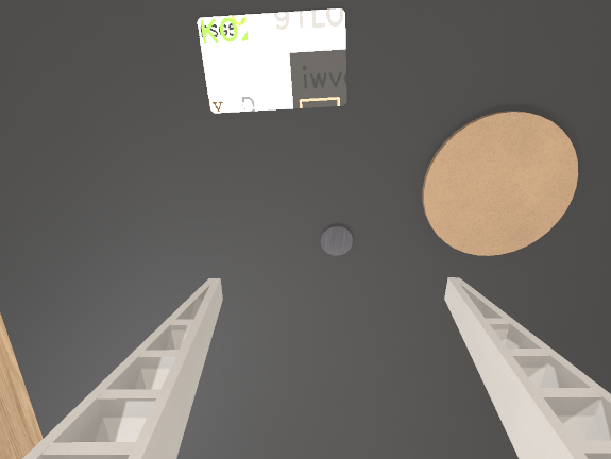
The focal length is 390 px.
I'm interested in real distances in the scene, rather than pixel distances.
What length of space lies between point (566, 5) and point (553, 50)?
0.02 metres

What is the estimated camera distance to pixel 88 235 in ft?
0.93

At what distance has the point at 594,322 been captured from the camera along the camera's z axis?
310 mm

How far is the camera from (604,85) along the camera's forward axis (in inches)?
9.29

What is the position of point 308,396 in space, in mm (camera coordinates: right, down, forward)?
(3, 147, 347)

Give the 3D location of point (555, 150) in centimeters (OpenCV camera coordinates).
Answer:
(16.1, -5.1, 24.9)

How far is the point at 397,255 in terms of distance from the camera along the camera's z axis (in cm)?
28.7

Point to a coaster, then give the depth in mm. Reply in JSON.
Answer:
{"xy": [499, 183], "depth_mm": 259}

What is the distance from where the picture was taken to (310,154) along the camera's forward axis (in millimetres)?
257

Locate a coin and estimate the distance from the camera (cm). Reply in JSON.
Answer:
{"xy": [336, 240], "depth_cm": 28.1}

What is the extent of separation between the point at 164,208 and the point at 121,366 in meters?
0.18

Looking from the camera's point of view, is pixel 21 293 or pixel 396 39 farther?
pixel 21 293

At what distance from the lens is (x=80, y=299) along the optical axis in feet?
1.01

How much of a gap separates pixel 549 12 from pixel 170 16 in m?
0.22

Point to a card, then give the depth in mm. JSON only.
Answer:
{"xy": [274, 60], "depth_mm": 232}

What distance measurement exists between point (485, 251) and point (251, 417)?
248 mm

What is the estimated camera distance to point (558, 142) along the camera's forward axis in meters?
0.25

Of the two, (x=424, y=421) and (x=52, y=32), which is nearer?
(x=52, y=32)

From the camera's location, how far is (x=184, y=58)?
9.20 inches

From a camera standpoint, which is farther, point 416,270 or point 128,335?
point 128,335
